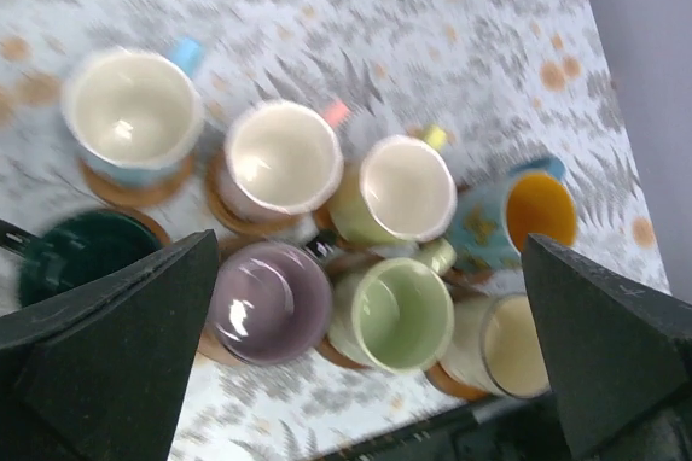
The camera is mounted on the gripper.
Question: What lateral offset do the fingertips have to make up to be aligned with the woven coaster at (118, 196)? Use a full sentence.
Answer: The side-to-side move that centers the gripper on the woven coaster at (118, 196) is 20.9 centimeters left.

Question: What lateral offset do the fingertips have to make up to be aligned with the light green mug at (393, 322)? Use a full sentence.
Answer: The side-to-side move that centers the gripper on the light green mug at (393, 322) is 1.8 centimeters right.

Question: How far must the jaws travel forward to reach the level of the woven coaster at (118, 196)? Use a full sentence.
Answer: The approach depth from the fingertips to the woven coaster at (118, 196) is about 18.2 centimeters.

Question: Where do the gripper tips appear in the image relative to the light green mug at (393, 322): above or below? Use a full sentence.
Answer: The gripper tips appear above the light green mug at (393, 322) in the image.

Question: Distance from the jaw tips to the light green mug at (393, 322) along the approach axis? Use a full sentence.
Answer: Measured along the approach axis, the fingertips are short of the light green mug at (393, 322) by 12.2 centimeters.

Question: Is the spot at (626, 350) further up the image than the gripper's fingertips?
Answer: No.

